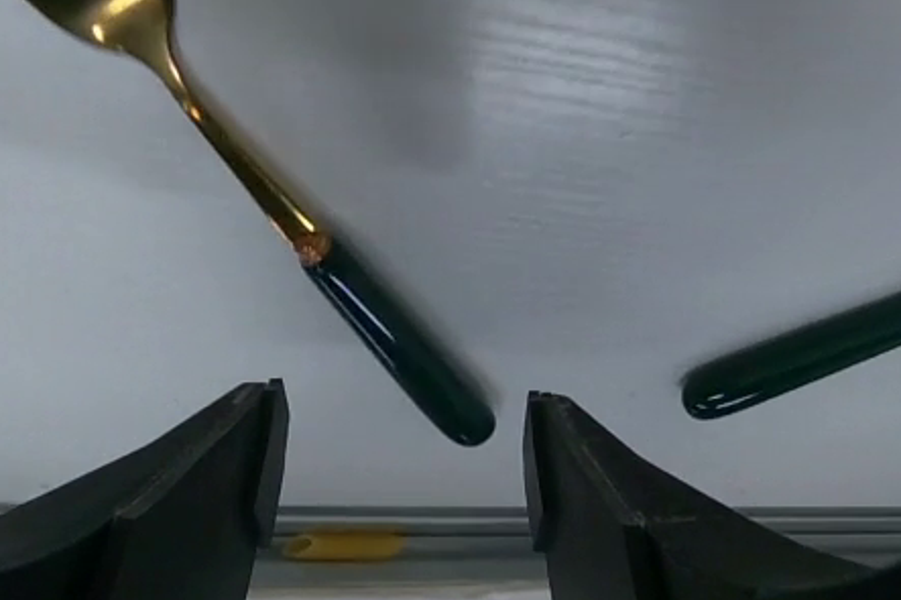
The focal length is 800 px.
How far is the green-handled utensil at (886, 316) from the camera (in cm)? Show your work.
Real size ≈ 1.3 cm
Opposite edges: (879, 299), (898, 344)
Size in pixels = sqrt((898 - 879)^2 + (344 - 299)^2) = 49 px
Depth = focal length * real size / size in pixels = 800 * 1.3 / 49 = 21.2 cm
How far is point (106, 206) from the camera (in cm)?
16.6
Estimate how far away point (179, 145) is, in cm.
15.7
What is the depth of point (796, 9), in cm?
15.2
